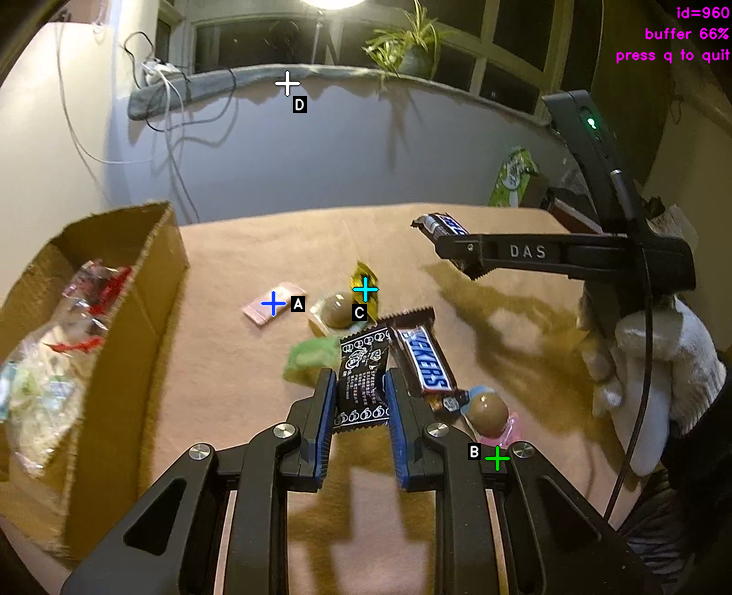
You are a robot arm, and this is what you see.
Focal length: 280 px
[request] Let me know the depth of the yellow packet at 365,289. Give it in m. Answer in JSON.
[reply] {"result_m": 0.207}
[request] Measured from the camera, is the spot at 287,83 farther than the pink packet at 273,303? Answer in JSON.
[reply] {"result": true}
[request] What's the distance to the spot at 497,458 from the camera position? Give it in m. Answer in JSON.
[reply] {"result_m": 0.067}
